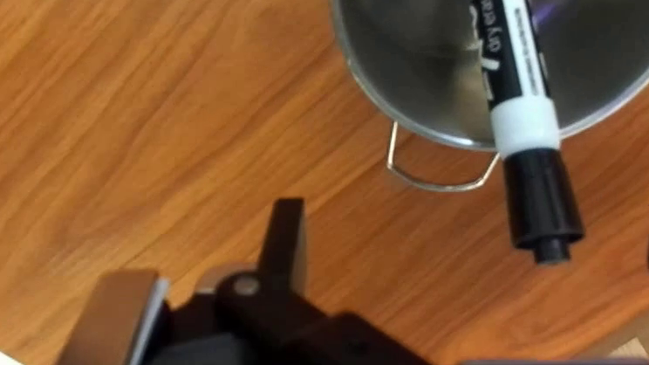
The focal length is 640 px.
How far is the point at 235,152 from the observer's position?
265mm

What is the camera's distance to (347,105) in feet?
0.824

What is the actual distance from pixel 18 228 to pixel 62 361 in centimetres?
21.0

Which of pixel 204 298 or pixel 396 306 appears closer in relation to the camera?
pixel 204 298

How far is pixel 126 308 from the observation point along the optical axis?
0.353 ft

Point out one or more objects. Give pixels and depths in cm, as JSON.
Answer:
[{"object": "marker", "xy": [508, 16], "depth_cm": 16.5}, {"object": "grey metal pot", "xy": [627, 16], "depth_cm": 18.1}]

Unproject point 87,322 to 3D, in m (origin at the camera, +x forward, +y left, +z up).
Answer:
(0.107, 0.038, -0.022)

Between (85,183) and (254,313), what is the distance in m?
0.189

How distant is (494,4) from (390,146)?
9.8 centimetres

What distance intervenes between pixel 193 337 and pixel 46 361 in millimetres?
254

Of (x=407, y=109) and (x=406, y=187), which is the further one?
(x=406, y=187)

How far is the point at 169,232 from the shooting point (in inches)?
11.30

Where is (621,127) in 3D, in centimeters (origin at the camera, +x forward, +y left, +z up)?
(25.1, -12.0, 2.2)

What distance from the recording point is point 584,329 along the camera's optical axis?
0.307 metres

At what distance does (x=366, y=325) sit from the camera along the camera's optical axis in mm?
99

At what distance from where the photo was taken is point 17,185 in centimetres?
27.7

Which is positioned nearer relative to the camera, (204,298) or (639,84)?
(204,298)

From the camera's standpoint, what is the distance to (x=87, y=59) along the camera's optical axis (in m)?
0.246
